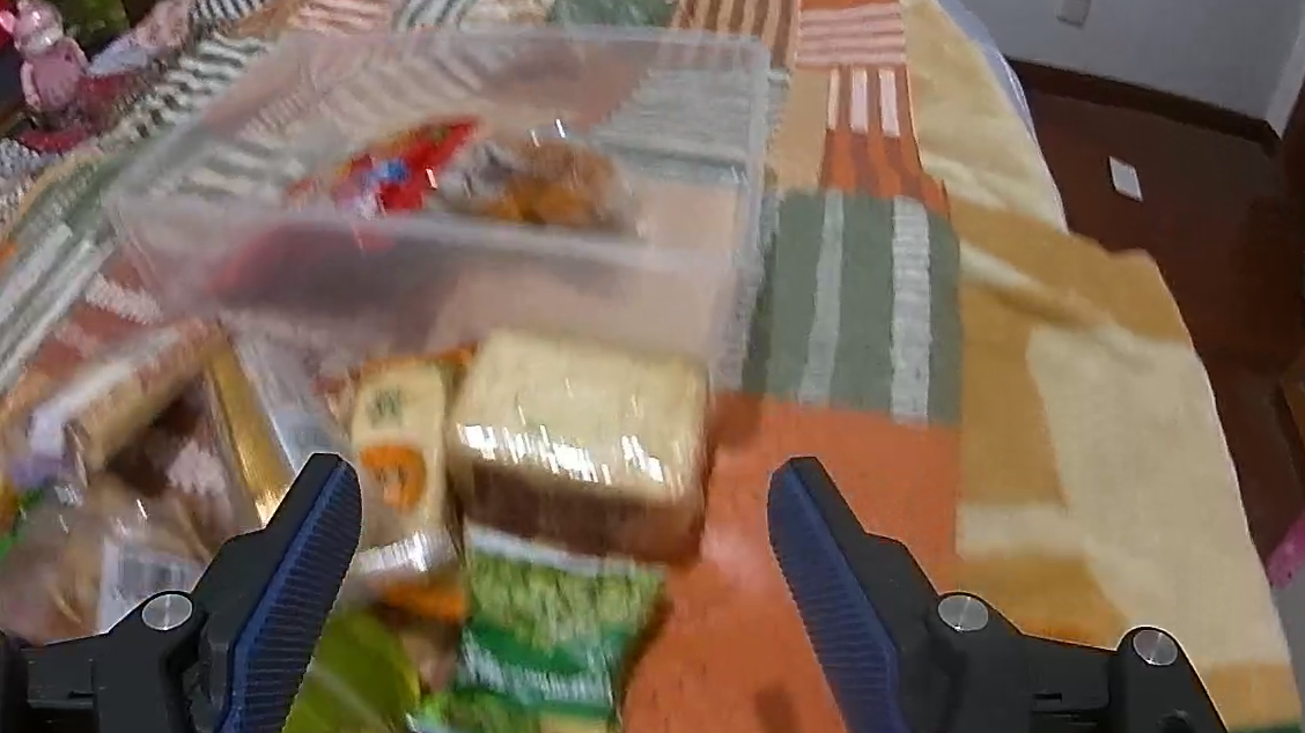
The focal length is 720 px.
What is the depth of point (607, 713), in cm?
15.4
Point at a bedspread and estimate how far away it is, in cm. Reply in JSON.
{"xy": [985, 337], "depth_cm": 25.2}
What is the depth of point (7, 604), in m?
0.16
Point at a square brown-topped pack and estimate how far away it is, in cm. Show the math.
Position in the image: (581, 439)
Edge pixels: (447, 427), (707, 467)
Size in pixels = sqrt((707 - 447)^2 + (467 - 427)^2) = 263 px
True size: about 7.8 cm
Distance from the camera = focal length * true size / size in pixels = 720 * 7.8 / 263 = 21.4 cm
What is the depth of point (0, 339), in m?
0.32
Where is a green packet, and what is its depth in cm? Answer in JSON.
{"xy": [552, 665], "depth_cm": 16.3}
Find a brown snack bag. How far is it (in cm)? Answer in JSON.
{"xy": [546, 179], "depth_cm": 29.0}
